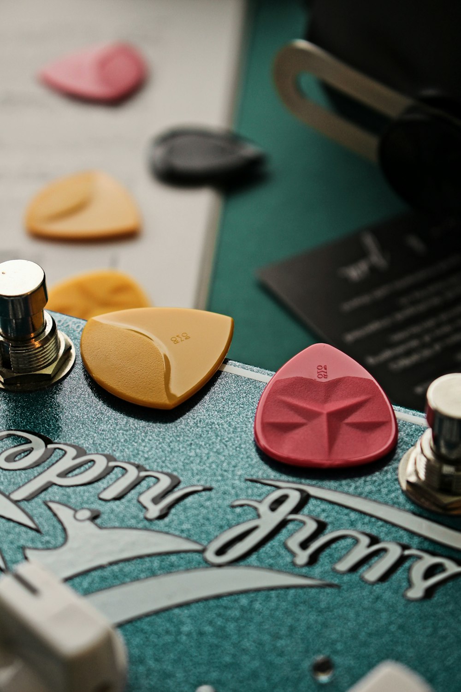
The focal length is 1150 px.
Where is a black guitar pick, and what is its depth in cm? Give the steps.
Pixel: (204, 158)
Edges: (149, 153), (264, 160)
Apparent size = √((264 − 149)² + (160 − 153)²) = 115 px
Physical size ≈ 3.3 cm
Distance from the camera = focal length × physical size / apparent size = 1150 × 3.3 / 115 = 33.0 cm
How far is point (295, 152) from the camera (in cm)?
34.1
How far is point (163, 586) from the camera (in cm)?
16.6
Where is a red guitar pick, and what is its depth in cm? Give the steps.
Pixel: (325, 412)
Edges: (258, 403), (395, 423)
Apparent size = √((395 − 258)² + (423 − 403)²) = 138 px
Physical size ≈ 2.2 cm
Distance from the camera = focal length × physical size / apparent size = 1150 × 2.2 / 138 = 18.3 cm
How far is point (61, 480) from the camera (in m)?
0.179
